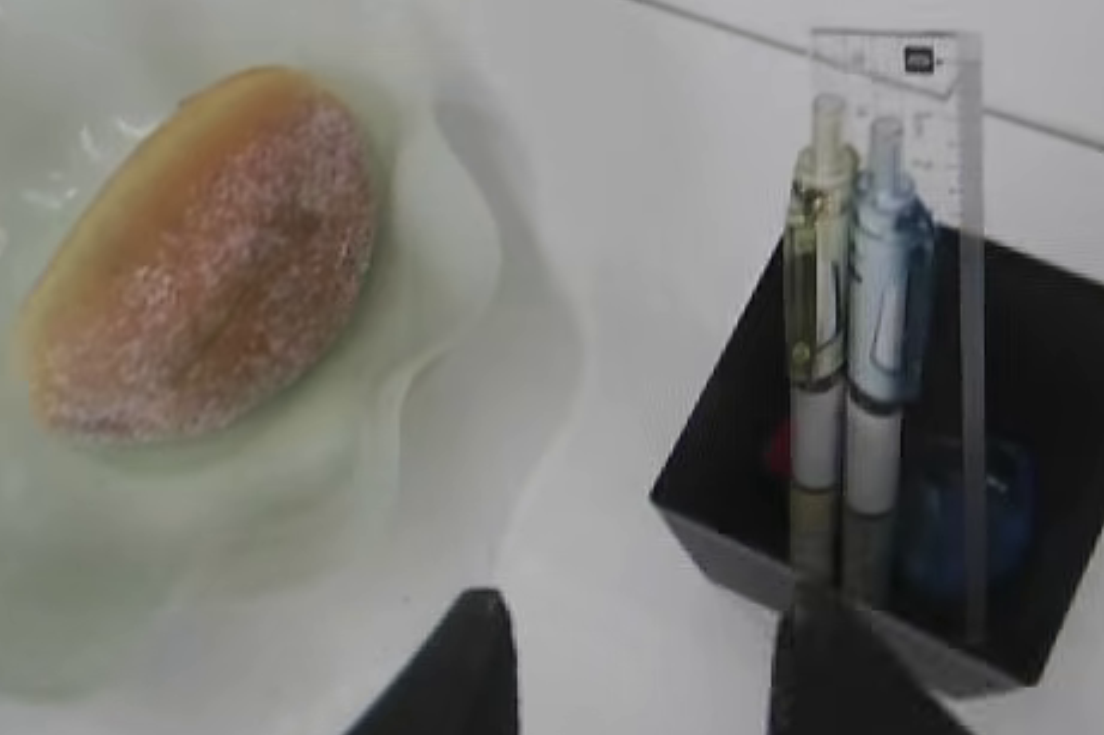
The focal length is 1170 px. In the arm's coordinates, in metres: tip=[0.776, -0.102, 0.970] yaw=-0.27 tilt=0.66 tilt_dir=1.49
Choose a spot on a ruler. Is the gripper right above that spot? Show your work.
Ruler: at (944, 298)
Going straight down, the gripper lands at: (727, 630)
Gap right in the image ≈ 0.047 m
Gap up in the image ≈ 0.061 m
Image right, in the arm's axes = (cos(yaw), sin(yaw)) = (cos(-0.27), sin(-0.27)) = (0.964, -0.267)
Image up, in the arm's axes = (-sin(yaw), cos(yaw)) = (0.267, 0.964)
Move = gap right × image right + gap up × image up = 0.047 × (0.964, -0.267) + 0.061 × (0.267, 0.964) = (0.062, 0.046) m
Target = tip + move = (0.776, -0.102) + (0.062, 0.046) = (0.838, -0.056) m
Length of the move = √(0.062² + 0.046²) = 0.077 m
Lined up (within 0.02 m)? 0.077 ≥ 0.02, so no
